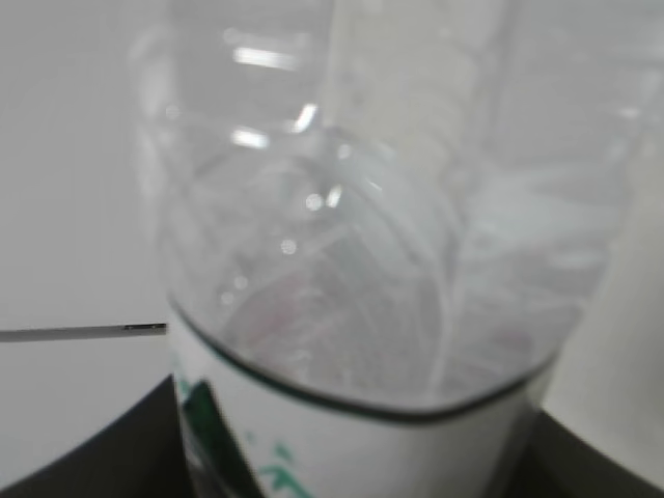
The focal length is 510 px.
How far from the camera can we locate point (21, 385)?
0.334 meters

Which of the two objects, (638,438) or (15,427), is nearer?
(638,438)

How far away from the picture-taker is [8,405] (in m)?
0.333

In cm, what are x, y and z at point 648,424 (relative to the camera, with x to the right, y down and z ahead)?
(14.9, 9.0, 24.4)

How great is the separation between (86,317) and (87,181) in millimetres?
89

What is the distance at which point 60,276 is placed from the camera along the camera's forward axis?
1.078 feet

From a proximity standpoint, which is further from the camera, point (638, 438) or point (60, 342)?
point (60, 342)

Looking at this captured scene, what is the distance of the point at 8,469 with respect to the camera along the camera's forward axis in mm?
332

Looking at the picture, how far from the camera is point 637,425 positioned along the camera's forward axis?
0.249 m

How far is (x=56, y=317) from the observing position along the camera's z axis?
0.332 meters

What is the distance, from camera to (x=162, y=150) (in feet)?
1.016

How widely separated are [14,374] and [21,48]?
0.667 ft

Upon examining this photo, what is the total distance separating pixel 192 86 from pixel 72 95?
72 millimetres

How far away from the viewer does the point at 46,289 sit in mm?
328

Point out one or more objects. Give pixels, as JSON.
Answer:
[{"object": "clear bottle", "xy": [353, 260]}]

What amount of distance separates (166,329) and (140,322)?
0.017 metres

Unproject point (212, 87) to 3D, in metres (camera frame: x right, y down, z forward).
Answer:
(-0.074, -0.088, 0.306)
